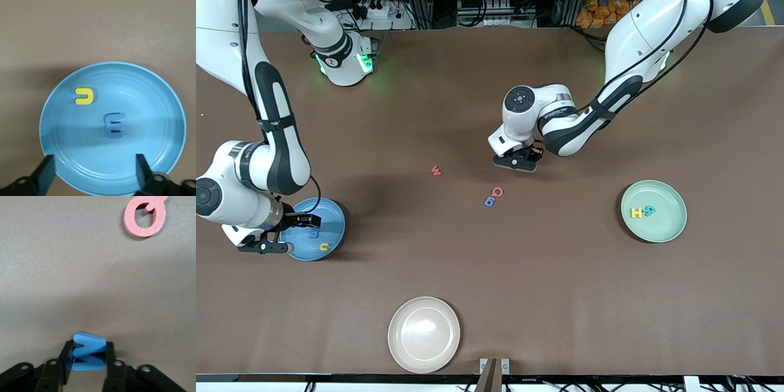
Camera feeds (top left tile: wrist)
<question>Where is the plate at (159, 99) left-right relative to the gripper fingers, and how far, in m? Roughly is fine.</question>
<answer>0.08 m right</answer>
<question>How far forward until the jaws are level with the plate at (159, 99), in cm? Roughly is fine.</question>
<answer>Around 6 cm</answer>
